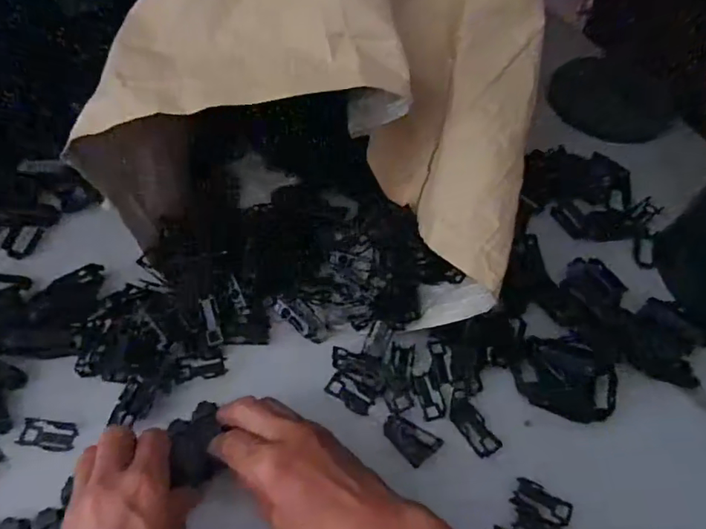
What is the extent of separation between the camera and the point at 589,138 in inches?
22.48

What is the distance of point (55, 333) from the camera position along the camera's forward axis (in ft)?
1.420

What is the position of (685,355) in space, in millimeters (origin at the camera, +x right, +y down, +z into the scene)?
(282, 77, 448)

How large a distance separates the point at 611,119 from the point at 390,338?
0.342m

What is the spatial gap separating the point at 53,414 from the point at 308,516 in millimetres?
226

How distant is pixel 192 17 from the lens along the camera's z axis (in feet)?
1.302

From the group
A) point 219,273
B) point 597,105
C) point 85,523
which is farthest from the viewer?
point 597,105

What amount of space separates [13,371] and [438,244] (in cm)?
34.6

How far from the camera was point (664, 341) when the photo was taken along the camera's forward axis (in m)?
0.454

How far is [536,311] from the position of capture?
46.4 cm

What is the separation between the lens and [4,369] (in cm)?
41.0

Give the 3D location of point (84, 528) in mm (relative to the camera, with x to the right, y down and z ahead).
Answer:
(-143, 141, 282)

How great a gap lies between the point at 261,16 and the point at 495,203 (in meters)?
0.224

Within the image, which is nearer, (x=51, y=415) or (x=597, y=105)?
(x=51, y=415)

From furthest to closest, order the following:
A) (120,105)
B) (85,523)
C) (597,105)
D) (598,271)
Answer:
(597,105)
(598,271)
(120,105)
(85,523)

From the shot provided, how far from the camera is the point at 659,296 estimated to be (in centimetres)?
48.2

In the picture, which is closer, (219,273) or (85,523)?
(85,523)

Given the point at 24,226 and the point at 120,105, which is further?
the point at 24,226

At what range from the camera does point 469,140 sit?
429 mm

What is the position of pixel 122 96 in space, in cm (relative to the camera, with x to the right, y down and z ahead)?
(-15.2, -11.1, 35.0)

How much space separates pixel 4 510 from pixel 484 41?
1.665ft

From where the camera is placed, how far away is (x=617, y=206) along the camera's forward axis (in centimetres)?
54.4

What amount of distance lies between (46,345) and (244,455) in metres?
0.217
